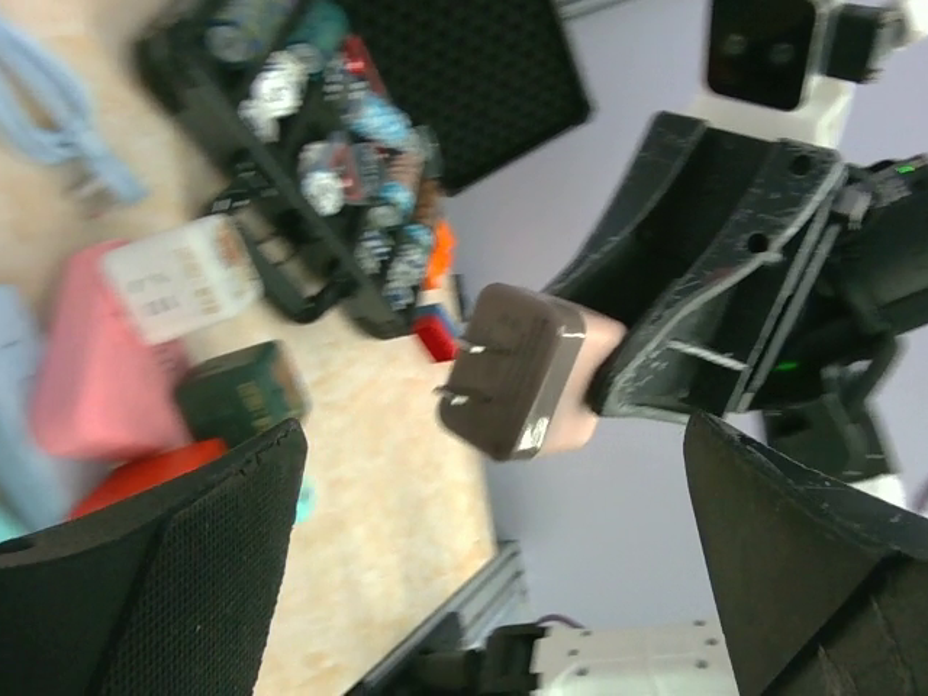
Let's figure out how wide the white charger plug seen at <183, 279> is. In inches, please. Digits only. 3.0
